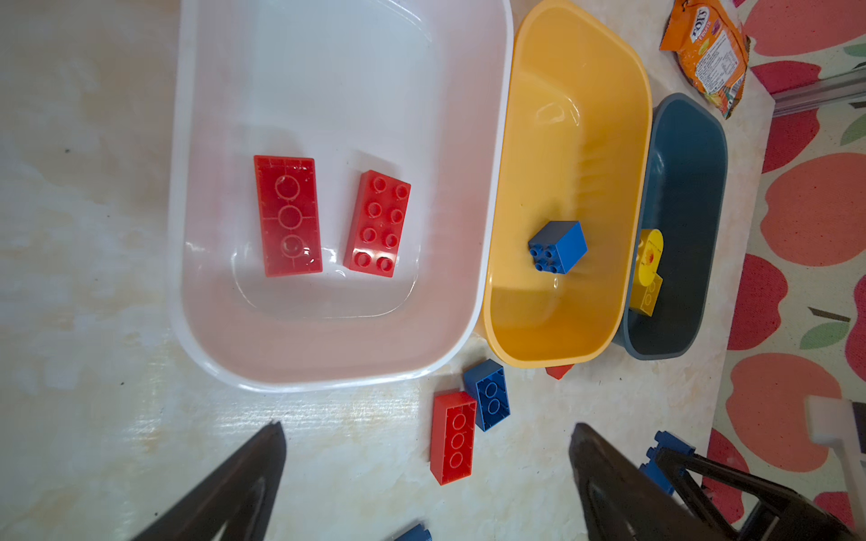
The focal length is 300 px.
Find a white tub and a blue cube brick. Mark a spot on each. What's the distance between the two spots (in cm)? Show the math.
White tub: at (359, 85), depth: about 21.0 cm
Blue cube brick: at (557, 245), depth: about 27.3 cm
Offset in the image plane: about 19.3 cm
Depth offset = 27.3 - 21.0 = 6.3 cm
Straight-line distance = sqrt(offset in the image plane^2 + depth offset^2) = sqrt(19.3^2 + 6.3^2) = 20.3 cm
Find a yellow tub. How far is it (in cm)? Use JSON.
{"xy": [578, 121], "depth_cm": 30.8}
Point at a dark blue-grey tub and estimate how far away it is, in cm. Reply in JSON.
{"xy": [687, 162], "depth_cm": 36.8}
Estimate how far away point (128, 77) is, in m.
0.158
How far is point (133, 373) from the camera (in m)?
0.171
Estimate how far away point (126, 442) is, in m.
0.173
